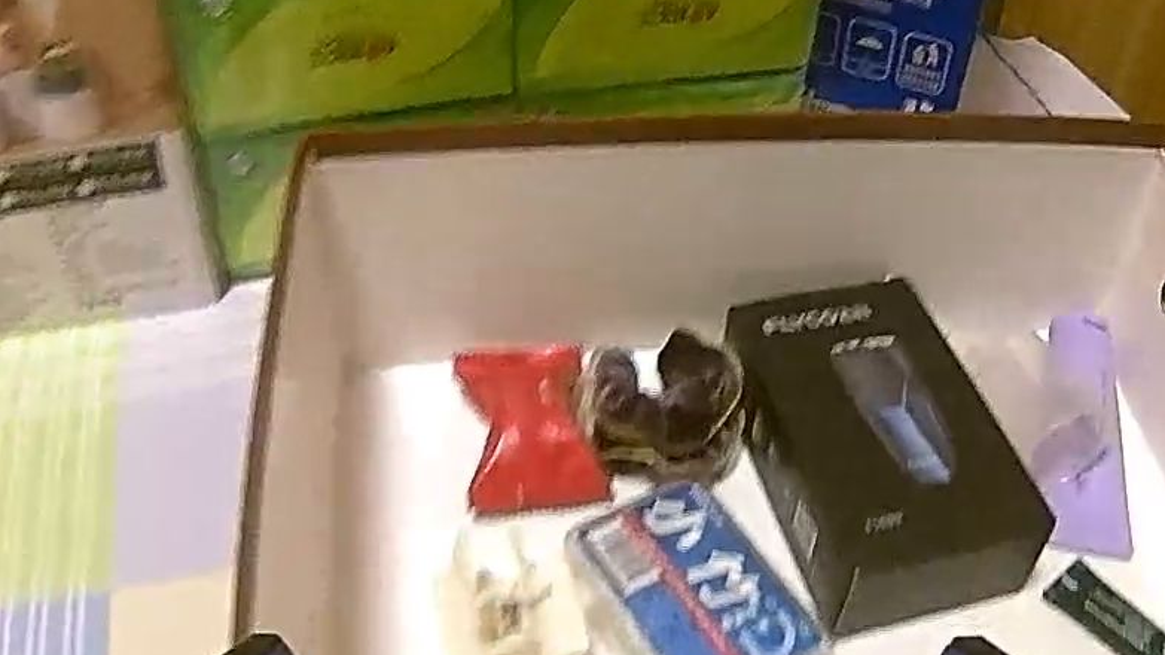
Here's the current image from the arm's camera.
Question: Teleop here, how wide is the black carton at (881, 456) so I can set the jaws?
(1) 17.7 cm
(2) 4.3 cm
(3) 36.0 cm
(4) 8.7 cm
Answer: 4

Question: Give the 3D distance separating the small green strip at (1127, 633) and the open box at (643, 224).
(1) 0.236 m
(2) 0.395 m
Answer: 1

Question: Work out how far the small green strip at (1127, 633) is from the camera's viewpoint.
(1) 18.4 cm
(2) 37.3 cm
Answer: 2

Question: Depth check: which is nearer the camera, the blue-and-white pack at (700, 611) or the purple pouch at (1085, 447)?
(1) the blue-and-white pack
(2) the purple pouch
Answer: 1

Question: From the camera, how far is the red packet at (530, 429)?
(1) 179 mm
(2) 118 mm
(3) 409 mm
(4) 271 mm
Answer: 3

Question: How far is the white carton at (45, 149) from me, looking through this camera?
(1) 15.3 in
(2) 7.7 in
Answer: 1

